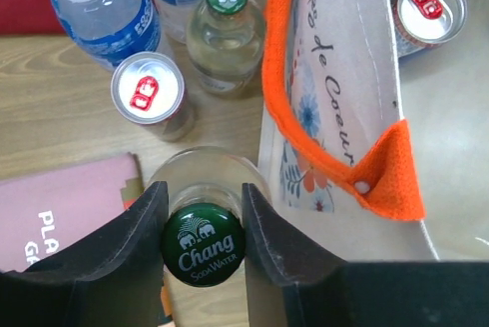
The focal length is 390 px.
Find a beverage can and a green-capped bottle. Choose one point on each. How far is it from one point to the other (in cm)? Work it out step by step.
Beverage can: pixel (147, 83), depth ≈ 27.6 cm
Green-capped bottle: pixel (227, 26), depth ≈ 26.3 cm
Gap in the image plane ≈ 6.7 cm
Depth gap = 27.6 − 26.3 = 1.3 cm
Straight-line distance = √(gap in the image plane² + depth gap²) = √(6.7² + 1.3²) = 6.8 cm
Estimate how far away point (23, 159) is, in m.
0.404
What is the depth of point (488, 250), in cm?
28.6
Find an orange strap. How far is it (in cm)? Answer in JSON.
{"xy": [386, 168], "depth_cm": 15.6}
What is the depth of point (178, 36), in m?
0.398
